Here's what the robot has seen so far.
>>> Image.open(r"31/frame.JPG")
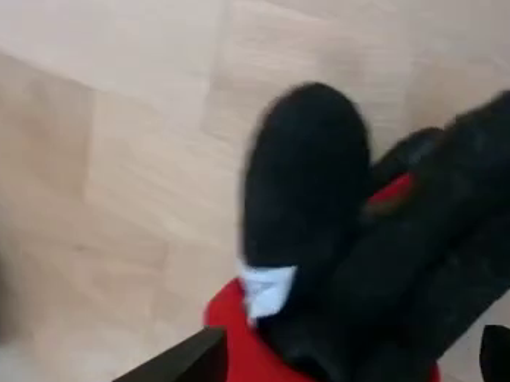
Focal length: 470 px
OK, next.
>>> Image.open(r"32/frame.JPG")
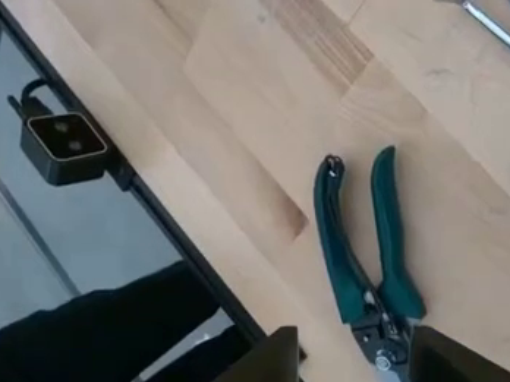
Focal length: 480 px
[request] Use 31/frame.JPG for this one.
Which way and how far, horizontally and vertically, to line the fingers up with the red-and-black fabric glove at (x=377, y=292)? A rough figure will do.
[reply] right by 0.01 m, up by 0.01 m
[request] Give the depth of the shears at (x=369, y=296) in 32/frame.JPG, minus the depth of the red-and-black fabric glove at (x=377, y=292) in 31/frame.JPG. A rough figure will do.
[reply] 0.15 m
